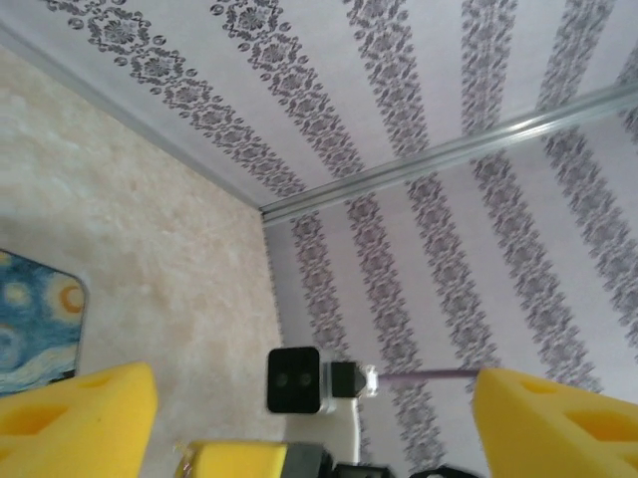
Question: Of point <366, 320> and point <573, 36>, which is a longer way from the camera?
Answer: point <366, 320>

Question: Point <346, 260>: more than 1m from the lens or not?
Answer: no

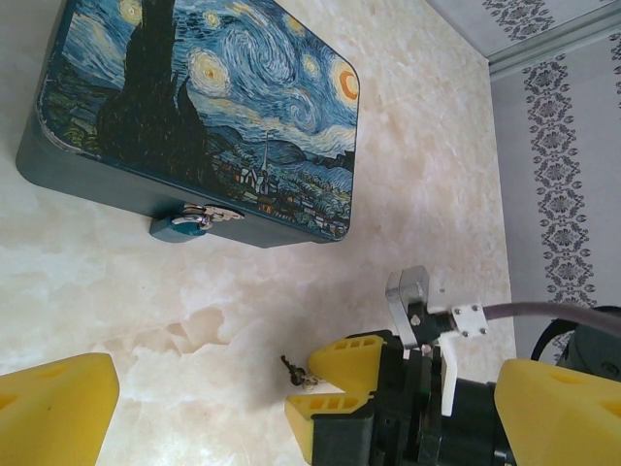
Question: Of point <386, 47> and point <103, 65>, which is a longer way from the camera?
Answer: point <386, 47>

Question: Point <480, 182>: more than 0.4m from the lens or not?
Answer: yes

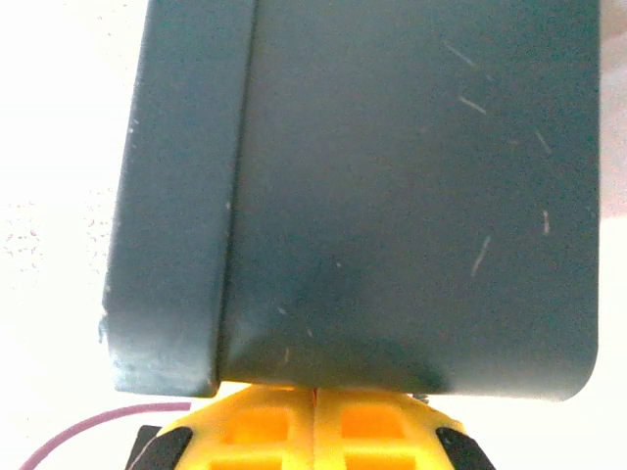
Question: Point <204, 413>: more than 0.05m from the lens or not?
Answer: yes

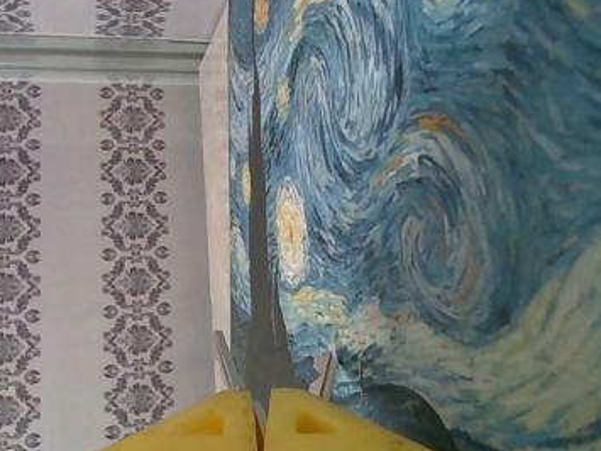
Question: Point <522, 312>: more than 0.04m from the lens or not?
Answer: yes

